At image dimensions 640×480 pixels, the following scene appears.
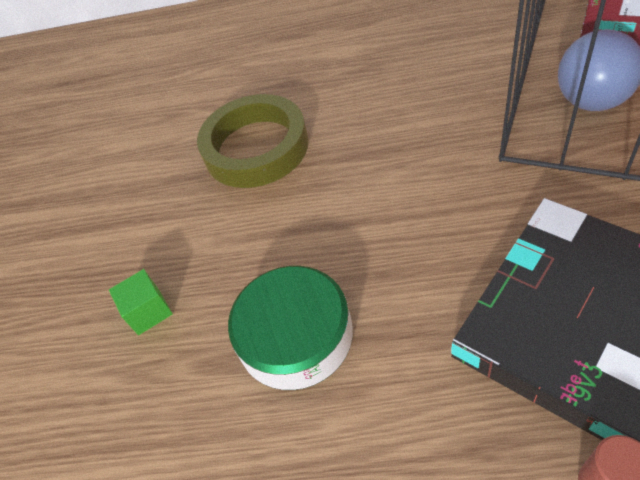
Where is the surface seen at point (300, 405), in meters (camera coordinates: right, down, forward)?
(-0.013, 0.112, 0.377)

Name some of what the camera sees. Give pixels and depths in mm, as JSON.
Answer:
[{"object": "can", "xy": [291, 327], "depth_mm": 374}]

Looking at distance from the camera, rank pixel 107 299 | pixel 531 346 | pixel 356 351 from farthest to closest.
pixel 107 299, pixel 356 351, pixel 531 346

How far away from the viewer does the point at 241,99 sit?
1.806 feet

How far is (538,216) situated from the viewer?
16.12 inches

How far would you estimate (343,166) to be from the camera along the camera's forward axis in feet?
1.66

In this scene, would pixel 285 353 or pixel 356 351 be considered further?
pixel 356 351

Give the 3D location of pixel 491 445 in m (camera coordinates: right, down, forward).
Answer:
(0.106, 0.127, 0.342)

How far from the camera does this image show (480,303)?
1.229 ft

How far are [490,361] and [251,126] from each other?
0.34m

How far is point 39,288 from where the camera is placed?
0.48m

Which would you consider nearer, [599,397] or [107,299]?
[599,397]

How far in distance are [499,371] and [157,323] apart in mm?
256

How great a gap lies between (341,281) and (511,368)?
14.2 centimetres

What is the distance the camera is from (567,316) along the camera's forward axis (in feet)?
1.18

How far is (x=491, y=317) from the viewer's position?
0.37 m

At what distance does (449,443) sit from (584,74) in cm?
26.6

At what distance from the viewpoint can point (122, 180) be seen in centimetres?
54.3
